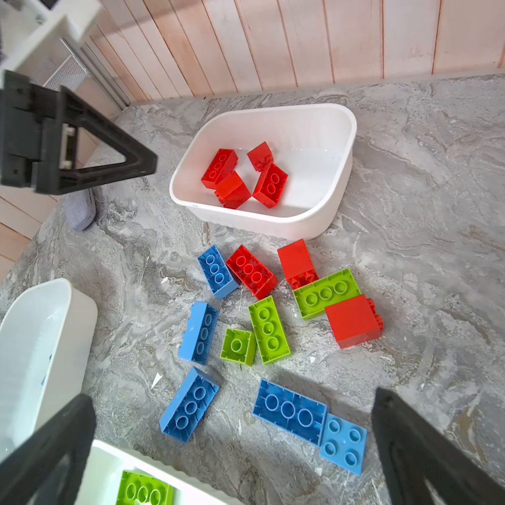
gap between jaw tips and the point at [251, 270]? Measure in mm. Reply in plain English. Measured from the fingertips, the point at [251, 270] is 259 mm away.
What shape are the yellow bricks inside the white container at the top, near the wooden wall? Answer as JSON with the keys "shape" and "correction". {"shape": "blocky, with straight edges", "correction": "The bricks in that container are red, not yellow."}
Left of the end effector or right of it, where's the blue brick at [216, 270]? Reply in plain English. Relative to the gripper, the blue brick at [216, 270] is on the left.
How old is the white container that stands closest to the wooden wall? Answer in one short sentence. The photo doesn't show how old that container is, so I can't tell.
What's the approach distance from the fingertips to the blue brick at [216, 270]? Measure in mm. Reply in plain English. Only counting the approach direction, the blue brick at [216, 270] is forward of the fingertip plane by 259 mm.
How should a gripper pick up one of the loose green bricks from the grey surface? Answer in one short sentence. Close the fingers on two opposite sides of the brick and lift it straight up, without bumping its neighbours.
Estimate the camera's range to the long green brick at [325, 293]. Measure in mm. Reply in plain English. The distance from the camera to the long green brick at [325, 293] is 300 mm.
